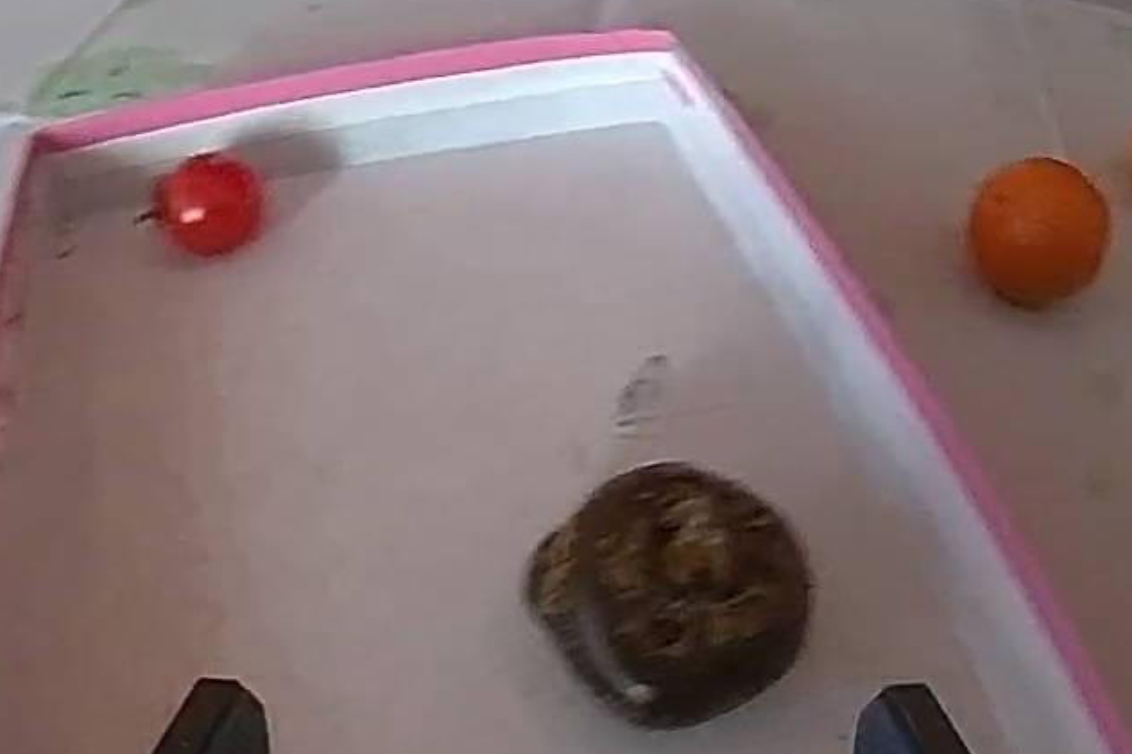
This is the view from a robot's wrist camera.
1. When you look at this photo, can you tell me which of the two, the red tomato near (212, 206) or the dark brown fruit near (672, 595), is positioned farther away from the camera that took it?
The more distant is the red tomato.
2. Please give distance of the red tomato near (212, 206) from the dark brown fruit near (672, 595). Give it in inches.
It's about 6.2 in.
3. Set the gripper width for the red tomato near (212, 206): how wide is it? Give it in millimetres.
29 mm
